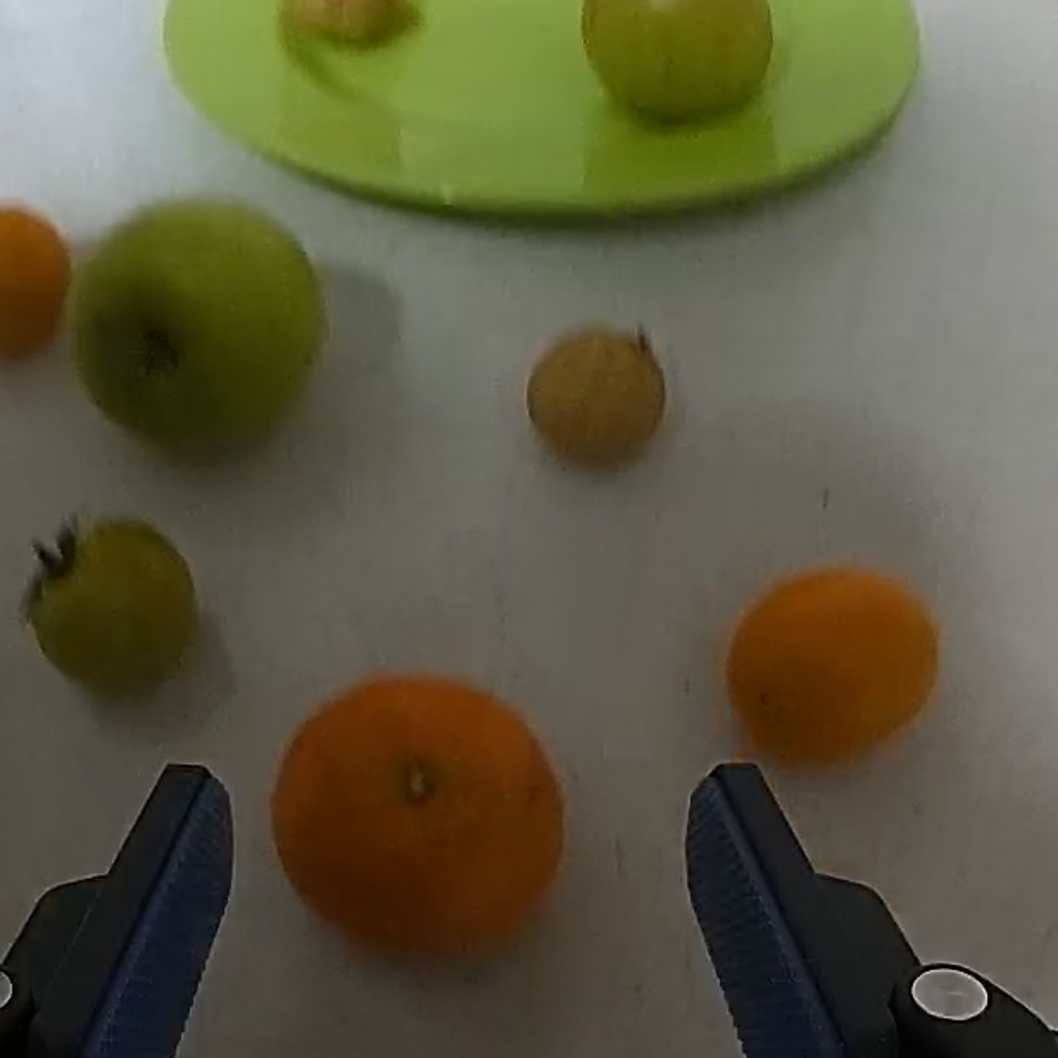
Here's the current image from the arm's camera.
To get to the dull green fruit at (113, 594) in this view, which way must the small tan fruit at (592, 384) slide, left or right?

left

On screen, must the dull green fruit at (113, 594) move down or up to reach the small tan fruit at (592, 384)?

up

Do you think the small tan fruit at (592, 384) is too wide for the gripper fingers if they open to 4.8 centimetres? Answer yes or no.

no

